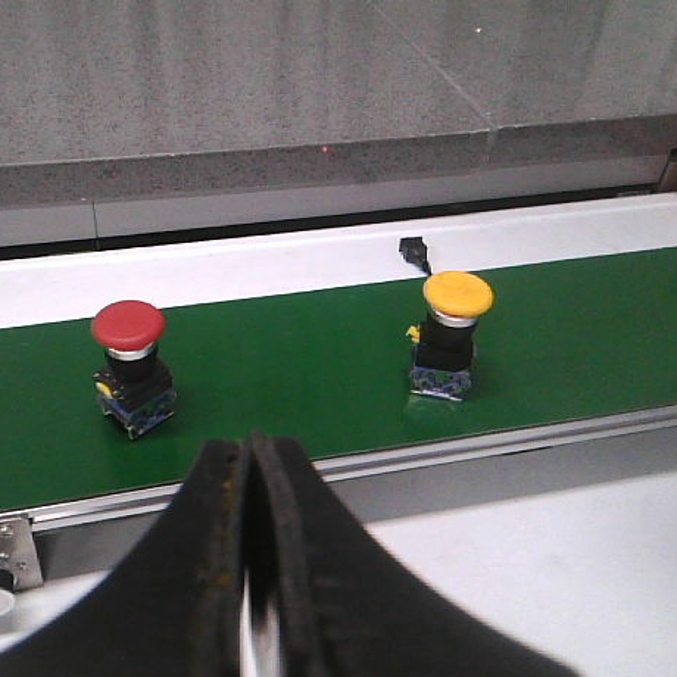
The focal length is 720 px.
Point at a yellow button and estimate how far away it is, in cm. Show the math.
Pixel: (455, 293)
Endpoints: (424, 294), (492, 294)
Size in the image = 492 - 424 = 68 px
Real size ≈ 3.7 cm
Distance = focal length · real size / size in the image = 720 · 3.7 / 68 = 39.2 cm
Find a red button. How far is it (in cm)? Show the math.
Pixel: (128, 324)
Endpoints: (91, 325), (164, 325)
Size in the image = 164 - 91 = 73 px
Real size ≈ 3.8 cm
Distance = focal length · real size / size in the image = 720 · 3.8 / 73 = 37.5 cm
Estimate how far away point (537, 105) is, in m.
0.700
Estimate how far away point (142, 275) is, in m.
0.645
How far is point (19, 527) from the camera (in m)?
0.384
